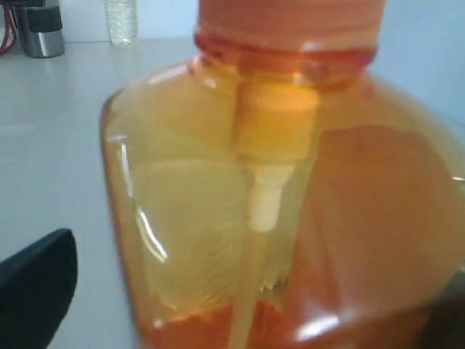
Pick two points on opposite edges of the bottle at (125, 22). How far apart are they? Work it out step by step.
Actual size ≈ 6.2 cm
Opposite edges: (108, 23), (137, 22)
Size in pixels = √((137 − 108)² + (23 − 22)²) = 29 px
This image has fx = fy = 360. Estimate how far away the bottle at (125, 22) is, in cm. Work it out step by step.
Depth = focal length × actual size / size in pixels = 360 × 6.2 / 29 = 77.0 cm
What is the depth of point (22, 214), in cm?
33.4
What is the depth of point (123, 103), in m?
0.554
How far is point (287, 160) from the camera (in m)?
0.443
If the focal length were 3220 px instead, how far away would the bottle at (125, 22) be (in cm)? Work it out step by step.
Depth = focal length × actual size / size in pixels = 3220 × 6.2 / 29 = 688.4 cm
